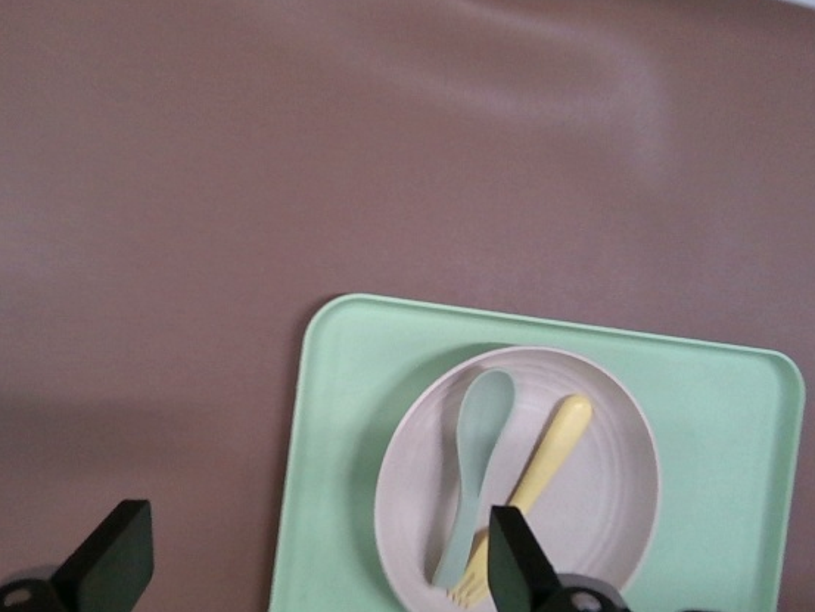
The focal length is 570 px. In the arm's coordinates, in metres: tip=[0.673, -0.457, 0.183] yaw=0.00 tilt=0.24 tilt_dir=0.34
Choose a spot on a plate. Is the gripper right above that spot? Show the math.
Plate: pixel (602, 493)
Going straight down, the gripper lands at: (272, 422)
Offset right in the image ≈ 0.209 m
Offset up in the image ≈ -0.055 m
Image right, in the arm's axes = (cos(yaw), sin(yaw)) = (cos(0.00), sin(0.00)) = (1.000, 0.000)
Image up, in the arm's axes = (-sin(yaw), cos(yaw)) = (0.000, 1.000)
Move = offset right × image right + offset up × image up = 0.209 × (1.000, 0.000) + (-0.055) × (0.000, 1.000) = (0.209, -0.055) m
New position = tip + move = (0.673, -0.457) + (0.209, -0.055) = (0.882, -0.512) m
Length of the move = √(0.209² + (-0.055)²) = 0.216 m
Lined up (within 0.02 m)? 0.216 ≥ 0.02, so no
